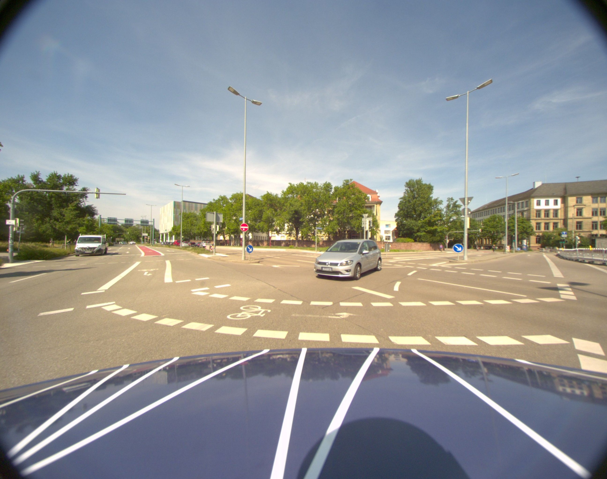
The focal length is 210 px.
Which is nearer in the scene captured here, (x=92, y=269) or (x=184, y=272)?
(x=184, y=272)

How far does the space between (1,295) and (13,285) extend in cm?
222

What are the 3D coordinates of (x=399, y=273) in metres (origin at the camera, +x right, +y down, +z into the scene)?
(4.61, 1.51, 10.33)

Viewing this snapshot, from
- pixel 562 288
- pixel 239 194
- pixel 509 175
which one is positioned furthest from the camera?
pixel 239 194

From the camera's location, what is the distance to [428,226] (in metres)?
60.4

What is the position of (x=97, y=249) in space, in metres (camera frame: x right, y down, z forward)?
(-21.86, 0.80, 22.46)

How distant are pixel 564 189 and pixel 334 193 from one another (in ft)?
284

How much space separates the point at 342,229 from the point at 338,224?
11490 mm

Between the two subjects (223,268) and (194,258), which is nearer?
(223,268)

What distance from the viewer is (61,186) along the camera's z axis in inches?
2029

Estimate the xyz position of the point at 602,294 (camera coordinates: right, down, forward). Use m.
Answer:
(8.78, 1.54, 6.28)

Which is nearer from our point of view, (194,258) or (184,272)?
(184,272)

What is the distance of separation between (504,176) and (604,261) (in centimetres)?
2410

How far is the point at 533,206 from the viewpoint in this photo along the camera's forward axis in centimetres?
7617

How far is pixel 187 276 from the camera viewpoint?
394 inches

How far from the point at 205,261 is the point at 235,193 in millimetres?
56865

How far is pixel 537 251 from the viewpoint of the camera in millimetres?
64366

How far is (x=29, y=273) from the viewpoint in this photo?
38.1ft

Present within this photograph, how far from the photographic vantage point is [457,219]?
58.2 metres

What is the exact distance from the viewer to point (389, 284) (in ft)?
25.8

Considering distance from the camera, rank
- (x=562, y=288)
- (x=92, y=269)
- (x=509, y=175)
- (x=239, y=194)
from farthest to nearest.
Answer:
1. (x=239, y=194)
2. (x=509, y=175)
3. (x=92, y=269)
4. (x=562, y=288)

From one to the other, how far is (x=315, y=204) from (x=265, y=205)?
16493mm

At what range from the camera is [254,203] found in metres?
62.3
